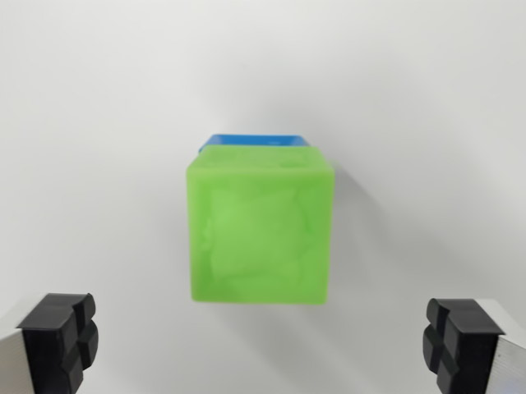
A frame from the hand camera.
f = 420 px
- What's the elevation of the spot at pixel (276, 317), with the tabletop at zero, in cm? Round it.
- 0 cm.
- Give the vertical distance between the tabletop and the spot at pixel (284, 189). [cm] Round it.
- 10 cm.
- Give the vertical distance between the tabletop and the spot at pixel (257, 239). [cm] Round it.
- 10 cm.
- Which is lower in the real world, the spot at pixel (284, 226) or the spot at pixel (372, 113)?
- The spot at pixel (372, 113).
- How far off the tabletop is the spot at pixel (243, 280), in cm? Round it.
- 11 cm.
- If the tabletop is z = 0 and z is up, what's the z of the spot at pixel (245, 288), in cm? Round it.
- 11 cm.
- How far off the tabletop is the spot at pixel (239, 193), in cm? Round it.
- 10 cm.
